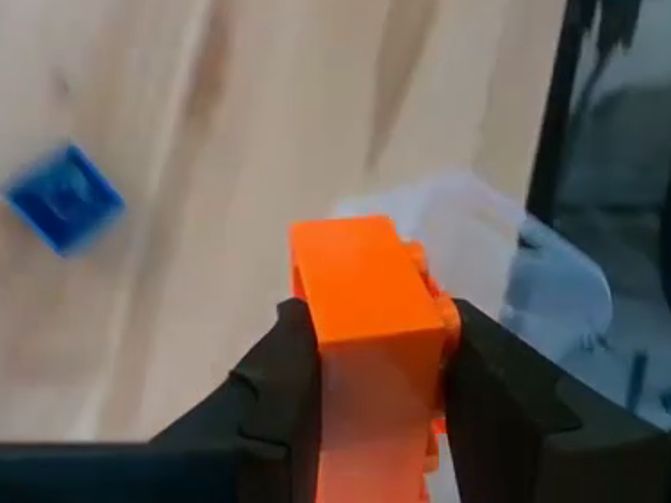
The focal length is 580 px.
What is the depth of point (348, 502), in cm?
10.4
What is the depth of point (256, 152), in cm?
28.4
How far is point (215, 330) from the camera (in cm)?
27.8
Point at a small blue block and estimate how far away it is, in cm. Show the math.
Pixel: (61, 197)
Edges: (35, 165), (95, 236)
Span in pixels = √((95 - 35)² + (236 - 165)²) = 93 px
Actual span ≈ 3.5 cm
Distance = focal length · actual span / span in pixels = 580 · 3.5 / 93 = 21.8 cm
